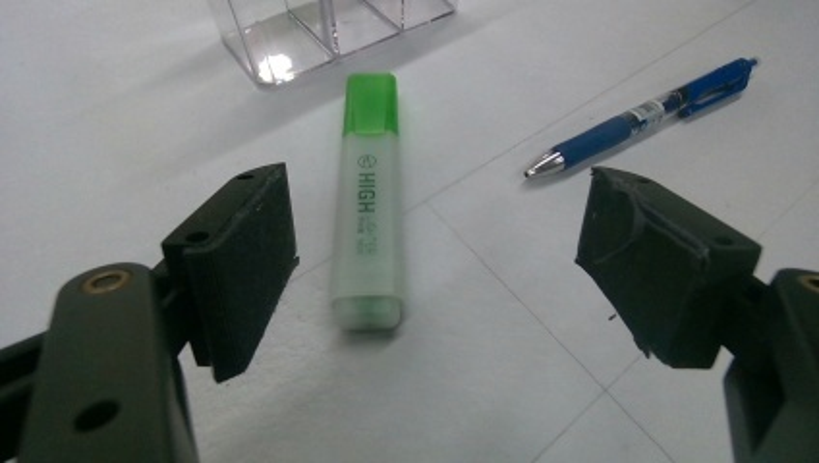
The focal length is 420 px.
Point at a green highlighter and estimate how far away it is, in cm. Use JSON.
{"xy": [369, 203], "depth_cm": 15.3}
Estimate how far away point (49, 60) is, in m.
0.215
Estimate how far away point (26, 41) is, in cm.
22.3
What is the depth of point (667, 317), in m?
0.080
